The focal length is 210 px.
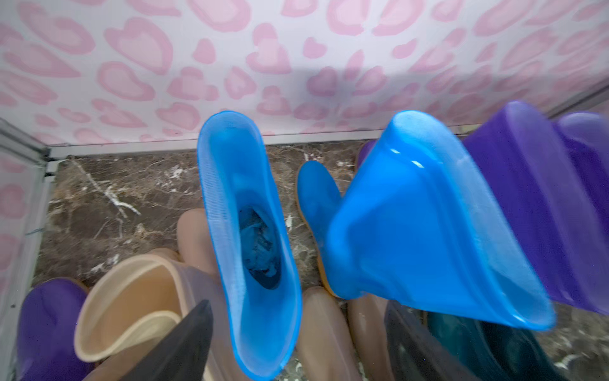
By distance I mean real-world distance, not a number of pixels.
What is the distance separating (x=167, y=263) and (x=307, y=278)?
30.1cm

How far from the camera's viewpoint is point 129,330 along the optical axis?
119 mm

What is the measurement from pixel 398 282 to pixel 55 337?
43.9 cm

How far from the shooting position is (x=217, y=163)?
16.6cm

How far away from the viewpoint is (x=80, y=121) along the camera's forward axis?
377mm

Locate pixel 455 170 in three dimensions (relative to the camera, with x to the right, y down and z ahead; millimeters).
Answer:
(120, -14, 162)

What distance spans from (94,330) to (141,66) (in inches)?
12.54

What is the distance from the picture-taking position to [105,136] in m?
0.422

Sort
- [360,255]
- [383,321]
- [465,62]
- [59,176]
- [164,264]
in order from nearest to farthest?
[164,264] < [360,255] < [383,321] < [465,62] < [59,176]

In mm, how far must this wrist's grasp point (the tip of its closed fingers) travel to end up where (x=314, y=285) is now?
314

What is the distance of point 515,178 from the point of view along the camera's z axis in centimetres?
18.9

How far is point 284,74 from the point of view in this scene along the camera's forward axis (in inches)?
13.63

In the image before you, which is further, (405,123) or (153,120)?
(153,120)

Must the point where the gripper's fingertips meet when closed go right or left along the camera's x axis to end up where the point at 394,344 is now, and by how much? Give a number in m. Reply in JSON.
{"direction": "right", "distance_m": 0.039}

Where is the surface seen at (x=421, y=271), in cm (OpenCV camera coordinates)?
(10.6, 6.5, 18.1)

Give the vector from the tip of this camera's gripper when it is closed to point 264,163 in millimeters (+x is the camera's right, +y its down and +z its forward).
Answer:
(-26, -69, 68)

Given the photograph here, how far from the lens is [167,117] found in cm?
39.8

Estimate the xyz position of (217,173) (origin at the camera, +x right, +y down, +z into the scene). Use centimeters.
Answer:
(-5.9, -1.1, 15.7)

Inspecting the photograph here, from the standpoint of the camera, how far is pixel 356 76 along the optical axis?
0.370 m

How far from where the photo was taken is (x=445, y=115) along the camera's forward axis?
0.511m

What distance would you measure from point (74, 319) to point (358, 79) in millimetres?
560

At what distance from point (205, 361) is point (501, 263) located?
0.181 m

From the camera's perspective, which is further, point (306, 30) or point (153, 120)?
point (153, 120)

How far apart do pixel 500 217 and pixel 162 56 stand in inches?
15.93

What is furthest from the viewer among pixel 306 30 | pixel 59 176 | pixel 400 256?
pixel 59 176

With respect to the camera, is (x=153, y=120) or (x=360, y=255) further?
(x=153, y=120)

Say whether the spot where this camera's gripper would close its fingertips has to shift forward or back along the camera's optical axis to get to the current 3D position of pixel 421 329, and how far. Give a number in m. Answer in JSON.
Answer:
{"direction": "back", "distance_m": 0.021}
